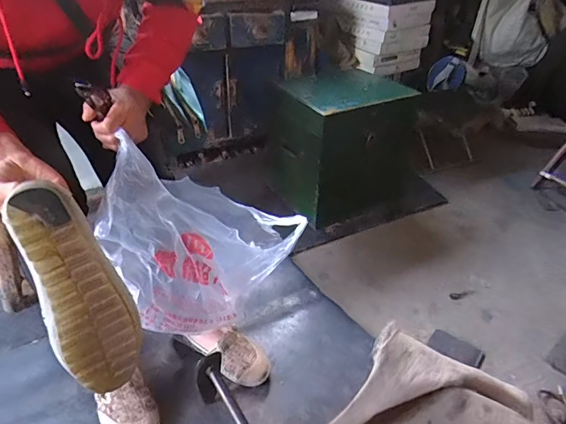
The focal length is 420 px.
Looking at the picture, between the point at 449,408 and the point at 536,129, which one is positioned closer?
the point at 449,408

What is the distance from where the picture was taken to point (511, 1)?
123.6 centimetres

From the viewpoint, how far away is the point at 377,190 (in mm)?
1333

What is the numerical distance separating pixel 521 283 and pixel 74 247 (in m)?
1.03

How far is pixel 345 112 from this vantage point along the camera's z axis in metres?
1.09

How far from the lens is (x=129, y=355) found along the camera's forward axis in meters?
0.47

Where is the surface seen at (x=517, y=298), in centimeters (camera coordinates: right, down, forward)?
(56.5, 21.0, 100.8)

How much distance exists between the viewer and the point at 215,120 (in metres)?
1.51

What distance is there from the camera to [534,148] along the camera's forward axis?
4.933ft

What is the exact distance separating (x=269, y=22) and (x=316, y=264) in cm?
76.6

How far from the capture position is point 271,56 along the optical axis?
1374mm

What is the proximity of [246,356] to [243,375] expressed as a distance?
1.44 inches

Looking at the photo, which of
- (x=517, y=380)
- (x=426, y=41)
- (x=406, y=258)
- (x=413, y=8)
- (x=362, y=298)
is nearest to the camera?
(x=517, y=380)

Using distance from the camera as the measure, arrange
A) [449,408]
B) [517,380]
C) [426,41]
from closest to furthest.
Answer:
[449,408]
[517,380]
[426,41]

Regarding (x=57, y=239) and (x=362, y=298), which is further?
(x=362, y=298)

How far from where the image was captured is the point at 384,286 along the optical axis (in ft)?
3.46

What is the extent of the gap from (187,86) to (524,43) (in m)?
1.14

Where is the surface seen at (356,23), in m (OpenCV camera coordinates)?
(0.253, -0.646, 1.431)

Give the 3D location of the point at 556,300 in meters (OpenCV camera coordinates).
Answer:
(0.642, 0.207, 0.981)

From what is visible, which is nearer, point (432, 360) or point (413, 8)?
point (432, 360)

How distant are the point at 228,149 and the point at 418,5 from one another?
798 millimetres

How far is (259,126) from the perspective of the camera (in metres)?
1.53

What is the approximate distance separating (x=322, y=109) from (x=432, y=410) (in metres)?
0.83
